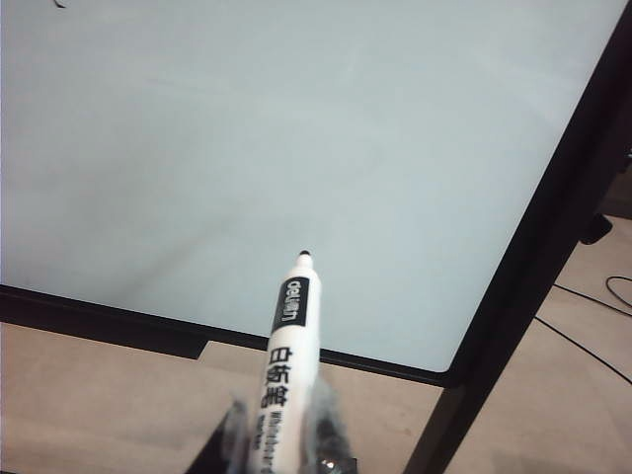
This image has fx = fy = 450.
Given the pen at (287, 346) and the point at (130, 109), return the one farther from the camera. the point at (130, 109)
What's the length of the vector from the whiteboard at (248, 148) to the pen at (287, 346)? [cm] They're about 20.9 cm apart.
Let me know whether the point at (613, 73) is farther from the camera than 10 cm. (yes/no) Yes.
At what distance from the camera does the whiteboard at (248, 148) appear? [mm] Around 303 mm.
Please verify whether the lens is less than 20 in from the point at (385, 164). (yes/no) Yes.
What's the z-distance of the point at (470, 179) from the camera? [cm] Maybe 30.1 cm.
